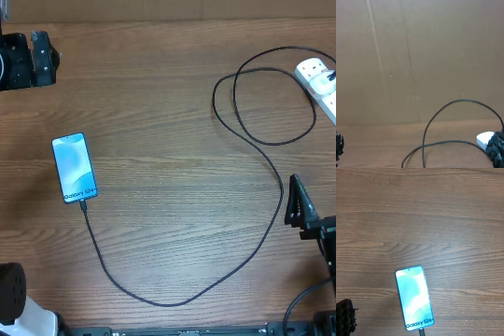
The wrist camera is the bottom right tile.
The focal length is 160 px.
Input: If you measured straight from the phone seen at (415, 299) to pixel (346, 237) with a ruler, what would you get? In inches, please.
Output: roughly 9.7 inches
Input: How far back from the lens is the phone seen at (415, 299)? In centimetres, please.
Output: roughly 43.0 centimetres
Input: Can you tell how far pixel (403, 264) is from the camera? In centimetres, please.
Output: roughly 45.2 centimetres
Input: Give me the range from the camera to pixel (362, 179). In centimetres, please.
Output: roughly 48.7 centimetres
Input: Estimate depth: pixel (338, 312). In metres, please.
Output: roughly 0.078 metres
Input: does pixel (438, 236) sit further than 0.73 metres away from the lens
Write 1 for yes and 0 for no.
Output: 0
